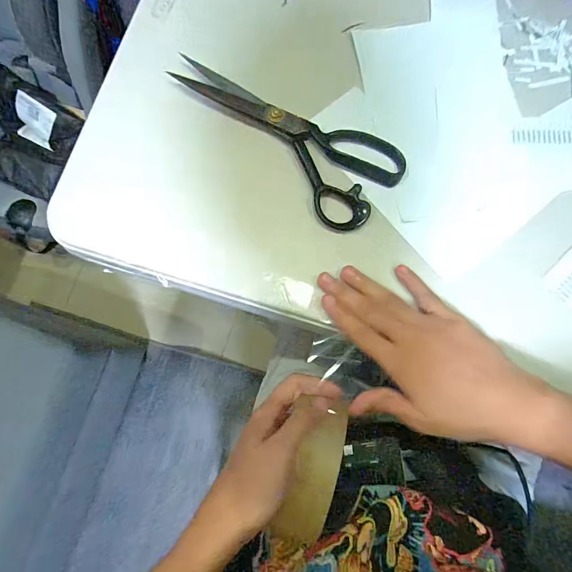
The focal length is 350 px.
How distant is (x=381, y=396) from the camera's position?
286 mm

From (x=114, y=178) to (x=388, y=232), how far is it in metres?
0.281

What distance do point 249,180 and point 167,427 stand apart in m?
0.884

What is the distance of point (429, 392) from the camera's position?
0.279 m

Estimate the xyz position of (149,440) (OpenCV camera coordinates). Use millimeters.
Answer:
(-383, 432, 992)

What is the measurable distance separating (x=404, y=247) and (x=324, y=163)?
111mm

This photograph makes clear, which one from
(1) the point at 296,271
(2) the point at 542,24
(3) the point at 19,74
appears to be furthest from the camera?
(3) the point at 19,74

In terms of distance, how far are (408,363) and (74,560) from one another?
3.373 ft

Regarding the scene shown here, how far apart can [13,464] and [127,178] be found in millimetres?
766

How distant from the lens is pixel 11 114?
89.9cm

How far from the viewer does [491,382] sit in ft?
0.885

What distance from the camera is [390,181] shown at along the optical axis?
1.131ft

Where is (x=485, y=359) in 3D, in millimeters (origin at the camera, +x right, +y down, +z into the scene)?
(158, 58, 277)

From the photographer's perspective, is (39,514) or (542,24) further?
(39,514)

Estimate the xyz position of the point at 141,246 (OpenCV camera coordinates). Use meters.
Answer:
(-0.148, -0.040, 0.361)

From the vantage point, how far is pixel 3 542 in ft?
2.462

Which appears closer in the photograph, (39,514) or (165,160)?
(165,160)

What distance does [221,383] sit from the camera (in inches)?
41.49

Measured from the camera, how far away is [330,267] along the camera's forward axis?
333 mm

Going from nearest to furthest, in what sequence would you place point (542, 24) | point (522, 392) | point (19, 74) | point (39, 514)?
1. point (522, 392)
2. point (542, 24)
3. point (39, 514)
4. point (19, 74)

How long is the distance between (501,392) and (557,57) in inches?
14.22

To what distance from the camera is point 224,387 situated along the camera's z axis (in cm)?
105.4

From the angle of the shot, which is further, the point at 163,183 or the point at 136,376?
the point at 136,376
